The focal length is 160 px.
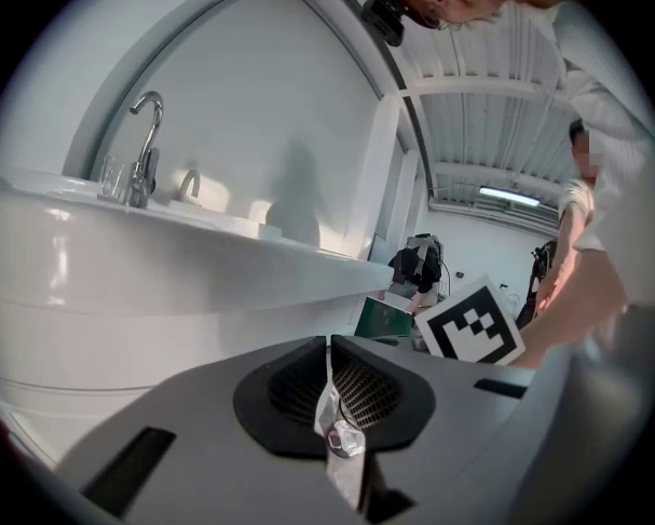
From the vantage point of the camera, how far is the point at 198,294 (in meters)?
0.080

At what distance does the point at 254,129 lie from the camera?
0.543 meters

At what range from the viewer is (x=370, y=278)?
0.256m

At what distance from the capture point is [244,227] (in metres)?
0.503

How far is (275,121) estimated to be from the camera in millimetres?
599

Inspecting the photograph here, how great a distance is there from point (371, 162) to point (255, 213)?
108.7 cm

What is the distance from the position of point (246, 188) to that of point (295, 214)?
0.304m

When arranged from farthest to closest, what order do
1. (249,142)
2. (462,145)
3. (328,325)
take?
1. (462,145)
2. (249,142)
3. (328,325)

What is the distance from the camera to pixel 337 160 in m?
1.002

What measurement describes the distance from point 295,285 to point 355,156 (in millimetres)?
1351

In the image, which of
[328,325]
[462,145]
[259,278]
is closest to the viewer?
[259,278]

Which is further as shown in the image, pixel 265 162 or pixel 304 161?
pixel 304 161

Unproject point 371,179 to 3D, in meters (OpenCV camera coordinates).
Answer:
(0.365, -0.681, 1.230)

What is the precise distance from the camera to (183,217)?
1.111 feet

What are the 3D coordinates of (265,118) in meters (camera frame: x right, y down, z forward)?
(-0.275, -0.646, 0.558)

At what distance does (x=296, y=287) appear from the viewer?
0.138m

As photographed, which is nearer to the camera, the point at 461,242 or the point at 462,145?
the point at 462,145

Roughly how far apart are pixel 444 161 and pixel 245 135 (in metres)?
3.059

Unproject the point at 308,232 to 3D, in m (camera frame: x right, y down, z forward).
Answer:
(-0.119, -0.182, 0.980)

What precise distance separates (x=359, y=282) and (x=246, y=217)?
0.626m

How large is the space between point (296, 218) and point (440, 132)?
241.9cm

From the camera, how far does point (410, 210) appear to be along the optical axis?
8.224ft

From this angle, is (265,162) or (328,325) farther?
(265,162)
